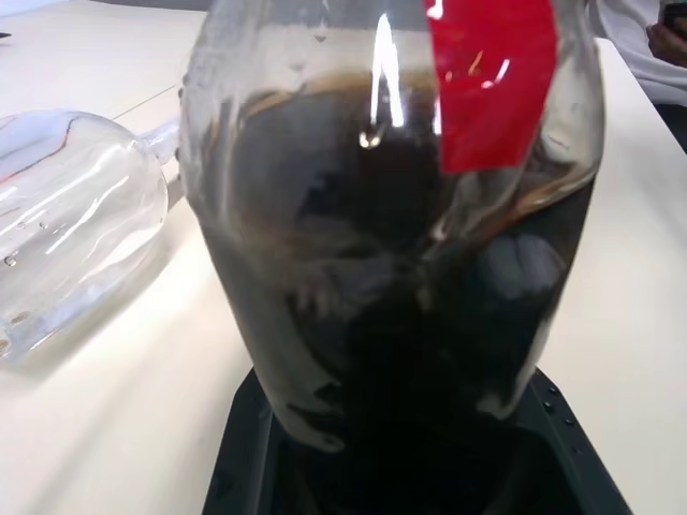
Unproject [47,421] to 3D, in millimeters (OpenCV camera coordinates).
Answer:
(-89, 49, 126)

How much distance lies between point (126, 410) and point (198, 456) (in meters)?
0.03

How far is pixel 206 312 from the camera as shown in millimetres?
164

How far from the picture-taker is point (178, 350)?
14.9 cm

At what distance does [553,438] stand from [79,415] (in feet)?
0.43

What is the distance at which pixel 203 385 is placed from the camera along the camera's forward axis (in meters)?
0.14

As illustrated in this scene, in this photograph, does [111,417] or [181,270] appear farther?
[181,270]

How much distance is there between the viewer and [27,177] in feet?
0.46

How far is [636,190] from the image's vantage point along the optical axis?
22.5cm

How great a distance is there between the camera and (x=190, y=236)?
19.9cm

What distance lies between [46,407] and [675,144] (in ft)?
1.18

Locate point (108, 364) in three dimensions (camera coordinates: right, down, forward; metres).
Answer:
(-0.080, 0.036, 0.144)

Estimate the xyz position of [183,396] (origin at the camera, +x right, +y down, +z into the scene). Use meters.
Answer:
(-0.051, 0.044, 0.135)

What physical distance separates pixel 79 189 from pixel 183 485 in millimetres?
106

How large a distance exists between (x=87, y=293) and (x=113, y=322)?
1.4 cm

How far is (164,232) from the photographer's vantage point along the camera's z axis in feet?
0.66

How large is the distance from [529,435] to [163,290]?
15.0cm

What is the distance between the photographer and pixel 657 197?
22.0 centimetres

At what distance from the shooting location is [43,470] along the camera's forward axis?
11.5 cm
